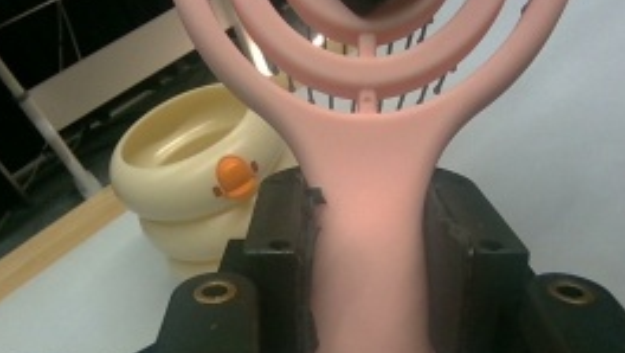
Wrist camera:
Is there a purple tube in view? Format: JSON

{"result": false}

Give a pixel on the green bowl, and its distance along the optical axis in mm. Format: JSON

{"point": null, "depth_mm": null}

